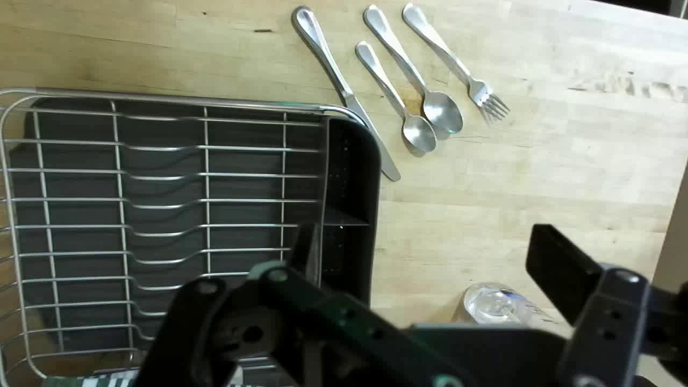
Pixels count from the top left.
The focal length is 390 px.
**Measure the straight-line distance from the rack @ <215, 101> to the fork @ <479, 91>.**
343 mm

**Is the knife @ <335, 75> set back farther from the camera than the rack @ <215, 101>? Write 1 for yes and 0 for no.**
1

**what is distance of the smaller spoon @ <419, 134> to the camera**
531 mm

